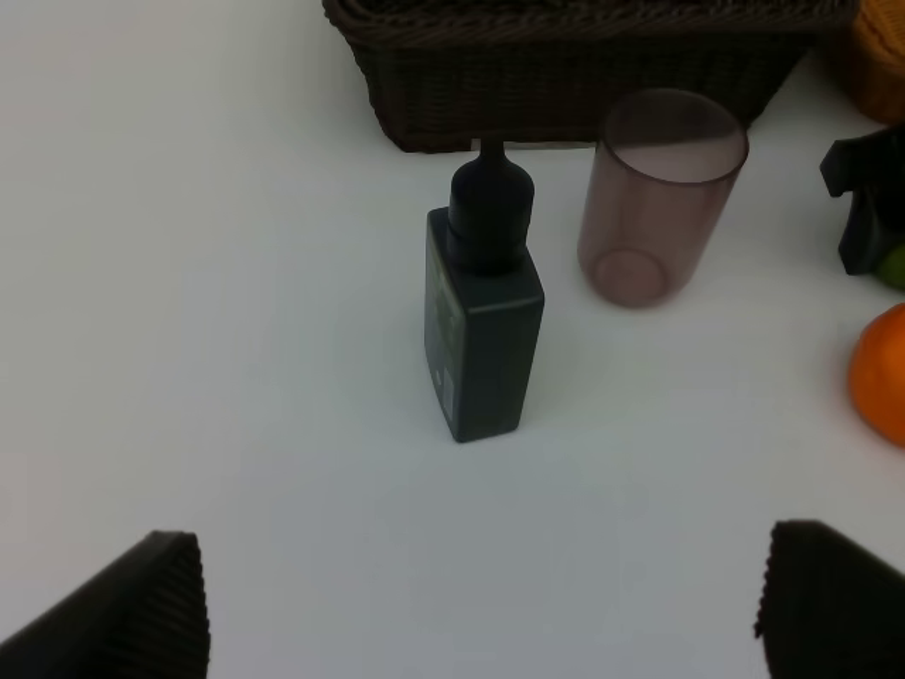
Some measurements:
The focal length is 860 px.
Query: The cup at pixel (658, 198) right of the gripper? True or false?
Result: true
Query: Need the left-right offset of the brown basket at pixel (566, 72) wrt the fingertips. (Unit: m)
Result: Maybe 0.058 metres right.
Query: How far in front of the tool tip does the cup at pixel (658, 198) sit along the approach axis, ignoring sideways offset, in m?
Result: It's 0.282 metres.
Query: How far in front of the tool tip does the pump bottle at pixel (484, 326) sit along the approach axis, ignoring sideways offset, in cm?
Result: About 21.2 centimetres.
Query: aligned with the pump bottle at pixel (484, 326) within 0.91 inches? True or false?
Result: false
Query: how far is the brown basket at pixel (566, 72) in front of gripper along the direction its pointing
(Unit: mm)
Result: Looks like 395 millimetres.
